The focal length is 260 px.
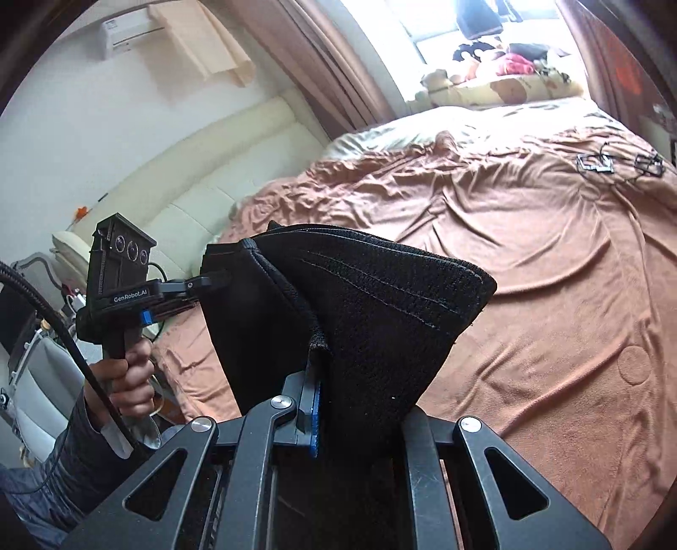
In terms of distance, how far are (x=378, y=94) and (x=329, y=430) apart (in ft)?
5.56

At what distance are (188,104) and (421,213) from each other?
147.7 centimetres

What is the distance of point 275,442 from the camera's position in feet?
0.21

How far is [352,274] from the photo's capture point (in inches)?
3.97

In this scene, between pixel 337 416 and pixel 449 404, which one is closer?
pixel 337 416

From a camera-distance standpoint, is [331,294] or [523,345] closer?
[331,294]

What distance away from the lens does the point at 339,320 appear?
0.10 meters

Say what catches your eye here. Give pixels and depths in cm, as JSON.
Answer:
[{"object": "cream headboard", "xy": [202, 168], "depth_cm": 110.3}, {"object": "garment", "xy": [381, 304], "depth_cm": 8.8}]

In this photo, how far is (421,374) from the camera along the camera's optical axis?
0.241 ft

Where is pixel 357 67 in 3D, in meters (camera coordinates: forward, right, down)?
(1.132, 0.136, -1.293)

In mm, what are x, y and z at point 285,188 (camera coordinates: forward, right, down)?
(1060, -210, -429)

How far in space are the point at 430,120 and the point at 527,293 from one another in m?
1.00

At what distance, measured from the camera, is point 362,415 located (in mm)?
81

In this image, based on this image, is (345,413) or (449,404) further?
(449,404)

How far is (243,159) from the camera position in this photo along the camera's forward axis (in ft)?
4.12

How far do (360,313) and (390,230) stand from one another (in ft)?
1.65

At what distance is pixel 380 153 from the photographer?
35.18 inches

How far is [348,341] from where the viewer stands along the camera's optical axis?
93 millimetres
